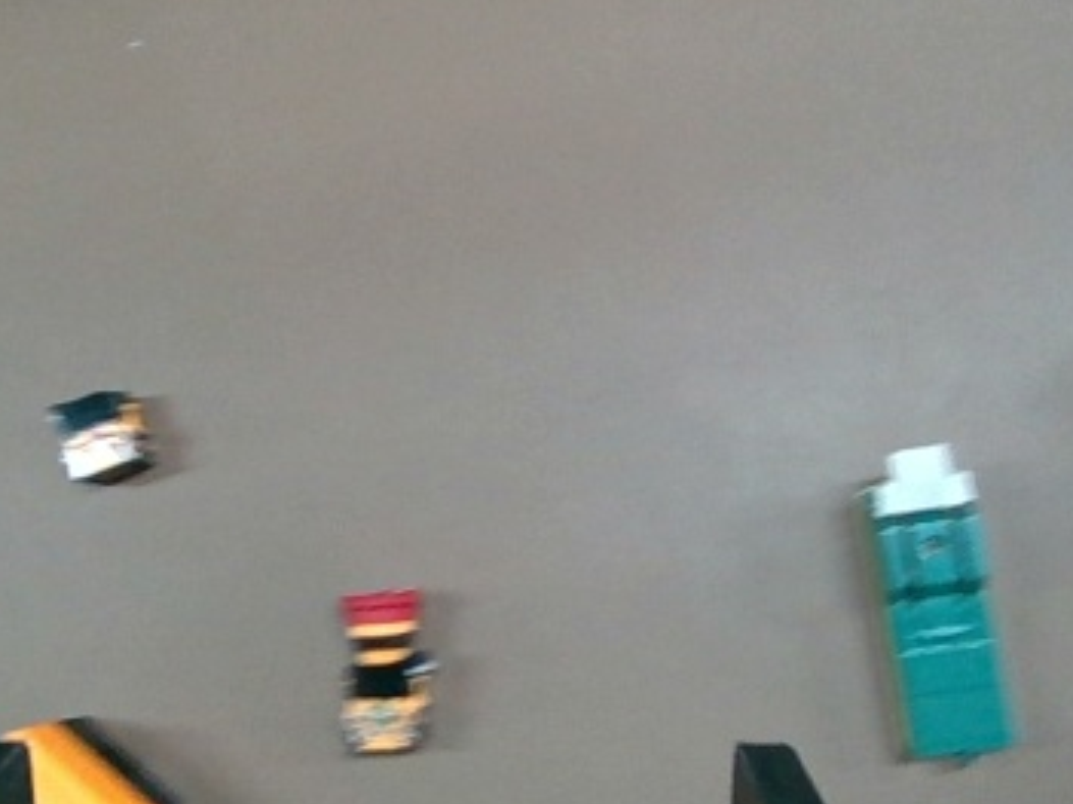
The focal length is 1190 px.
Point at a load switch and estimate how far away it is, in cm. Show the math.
Position in the image: (933, 619)
Edges: (912, 447), (960, 758)
Apparent size = √((960 - 912)² + (758 - 447)²) = 315 px
Actual size ≈ 13.7 cm
Depth = focal length · actual size / apparent size = 1190 · 13.7 / 315 = 51.8 cm
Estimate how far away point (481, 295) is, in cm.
61.4
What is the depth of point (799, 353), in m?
0.58
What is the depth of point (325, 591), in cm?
59.9
